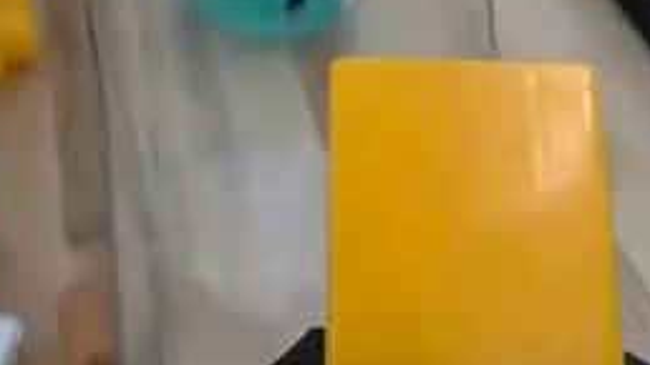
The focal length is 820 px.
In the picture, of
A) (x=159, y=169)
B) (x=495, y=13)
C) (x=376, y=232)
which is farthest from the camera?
(x=495, y=13)

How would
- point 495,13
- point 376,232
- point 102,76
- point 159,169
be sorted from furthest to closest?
point 495,13 > point 102,76 > point 159,169 > point 376,232

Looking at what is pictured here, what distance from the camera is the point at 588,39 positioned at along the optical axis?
1.697 ft

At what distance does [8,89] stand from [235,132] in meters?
0.12

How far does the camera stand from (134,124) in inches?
17.17

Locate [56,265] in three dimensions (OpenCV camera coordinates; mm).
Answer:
(-119, 38, 375)

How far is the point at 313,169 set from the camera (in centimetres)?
42.5

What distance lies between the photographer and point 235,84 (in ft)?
1.52

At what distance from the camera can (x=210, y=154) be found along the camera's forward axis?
16.78 inches

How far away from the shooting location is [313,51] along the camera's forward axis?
0.49m

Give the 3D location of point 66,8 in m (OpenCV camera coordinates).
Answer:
(-0.149, -0.101, 0.495)

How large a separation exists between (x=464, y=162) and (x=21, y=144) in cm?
36.8

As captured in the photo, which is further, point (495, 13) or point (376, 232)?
point (495, 13)

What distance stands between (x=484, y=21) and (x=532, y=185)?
1.471 ft

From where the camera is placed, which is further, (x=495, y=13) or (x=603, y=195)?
(x=495, y=13)

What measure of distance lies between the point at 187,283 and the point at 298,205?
69 millimetres

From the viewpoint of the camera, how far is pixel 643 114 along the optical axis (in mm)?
473

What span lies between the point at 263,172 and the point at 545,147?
33.2 cm

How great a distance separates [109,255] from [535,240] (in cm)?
31.5

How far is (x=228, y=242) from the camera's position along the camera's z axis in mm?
390

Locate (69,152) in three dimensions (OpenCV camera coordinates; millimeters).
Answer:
(-127, -15, 420)

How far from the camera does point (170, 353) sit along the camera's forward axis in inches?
13.72

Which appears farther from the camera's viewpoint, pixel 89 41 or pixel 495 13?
pixel 495 13
